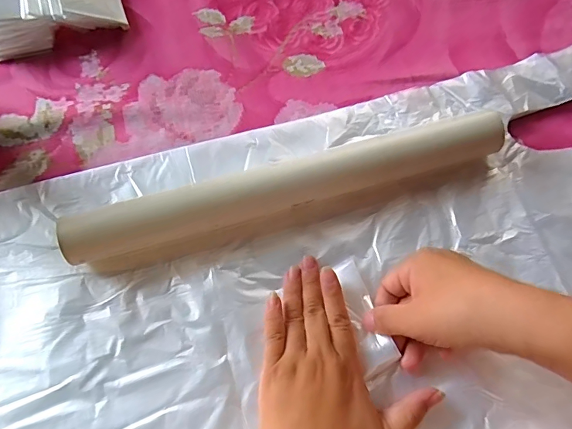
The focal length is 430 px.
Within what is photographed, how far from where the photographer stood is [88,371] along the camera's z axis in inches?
12.11

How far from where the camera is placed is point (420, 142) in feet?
1.085

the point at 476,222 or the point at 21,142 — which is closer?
the point at 476,222

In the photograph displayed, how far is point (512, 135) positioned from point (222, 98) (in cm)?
26.9

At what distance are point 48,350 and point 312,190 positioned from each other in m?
0.231

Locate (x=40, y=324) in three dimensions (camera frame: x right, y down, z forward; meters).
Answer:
(-0.185, 0.083, 0.319)

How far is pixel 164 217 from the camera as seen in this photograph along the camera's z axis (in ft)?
1.088

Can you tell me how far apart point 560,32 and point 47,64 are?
0.523m

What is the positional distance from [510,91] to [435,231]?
0.163m

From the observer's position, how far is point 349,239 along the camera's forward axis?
34.4 cm

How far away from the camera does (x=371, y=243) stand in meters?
0.342

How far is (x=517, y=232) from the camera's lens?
341mm

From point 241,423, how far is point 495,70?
1.257ft

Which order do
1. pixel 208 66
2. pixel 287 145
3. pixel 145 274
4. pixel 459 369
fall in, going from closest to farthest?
1. pixel 459 369
2. pixel 145 274
3. pixel 287 145
4. pixel 208 66

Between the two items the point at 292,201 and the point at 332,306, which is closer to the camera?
the point at 332,306

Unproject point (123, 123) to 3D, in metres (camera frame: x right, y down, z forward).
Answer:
(-0.152, -0.085, 0.398)

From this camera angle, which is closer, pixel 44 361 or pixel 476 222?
pixel 44 361

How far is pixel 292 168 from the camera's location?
1.107 ft

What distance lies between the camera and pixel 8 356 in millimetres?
309

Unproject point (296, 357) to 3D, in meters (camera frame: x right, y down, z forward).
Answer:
(0.007, 0.097, 0.288)

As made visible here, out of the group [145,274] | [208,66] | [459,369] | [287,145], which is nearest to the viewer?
[459,369]

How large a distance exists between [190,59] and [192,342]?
277mm

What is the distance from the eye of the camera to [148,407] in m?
0.299
